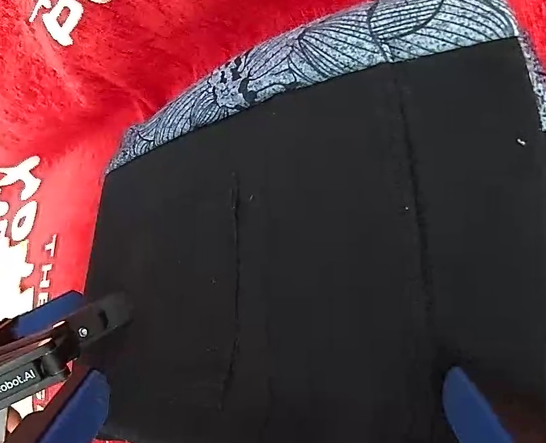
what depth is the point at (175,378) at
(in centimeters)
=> 17.4 cm
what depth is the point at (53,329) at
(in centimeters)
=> 17.1 cm
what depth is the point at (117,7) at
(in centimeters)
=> 24.4 cm
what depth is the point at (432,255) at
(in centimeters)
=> 11.8 cm
